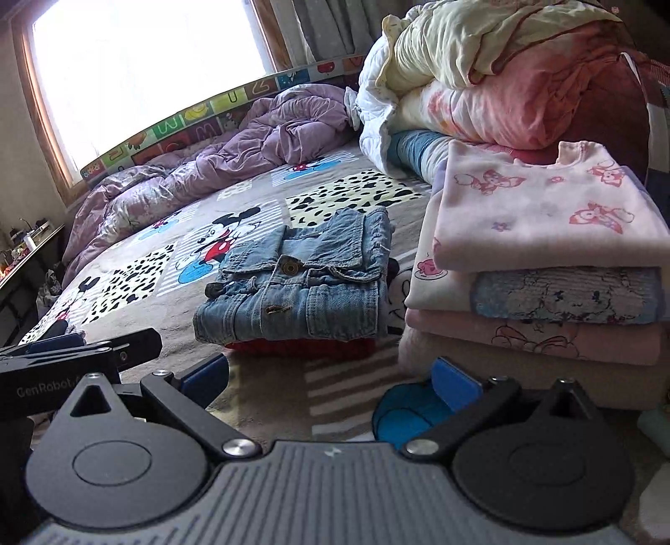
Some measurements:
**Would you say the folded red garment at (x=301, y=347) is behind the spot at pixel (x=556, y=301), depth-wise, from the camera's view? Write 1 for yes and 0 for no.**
1

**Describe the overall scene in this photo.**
A bed with a cartoon-patterned sheet stands beside a bright window. Folded clothes are stacked on it, with a crumpled purple cover behind and a pile of bulky bedding on the right. Black gripper parts with blue pads are visible in the foreground.

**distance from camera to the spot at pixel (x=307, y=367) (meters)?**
Approximately 0.341 m.

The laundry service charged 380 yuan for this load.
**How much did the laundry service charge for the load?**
380 yuan

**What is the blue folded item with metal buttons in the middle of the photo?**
A folded denim garment

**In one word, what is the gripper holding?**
Nothing

